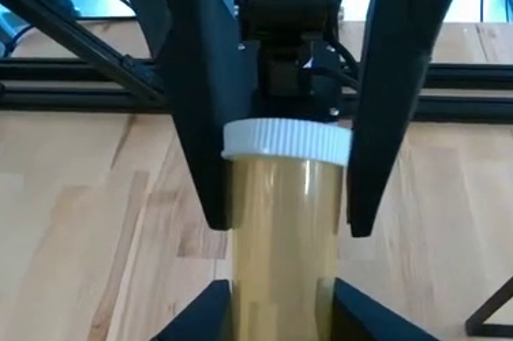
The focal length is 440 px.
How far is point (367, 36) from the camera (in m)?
0.091
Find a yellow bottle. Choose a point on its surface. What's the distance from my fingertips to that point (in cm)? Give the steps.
Where the fingertips would meet: pixel (280, 296), depth ≈ 10.9 cm
Yellow bottle: pixel (280, 303), depth ≈ 9.0 cm
Ahead = object depth - fingertip depth = 9.0 - 10.9 = -1.9 cm
Right of the fingertips ≈ -0.2 cm
Down from the fingertips ≈ -0.2 cm
Total distance = √(ahead² + right² + down²) = √((-1.9)² + (-0.2)² + (-0.2)²) = 1.9 cm
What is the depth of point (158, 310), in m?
0.365
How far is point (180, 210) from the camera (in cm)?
42.0
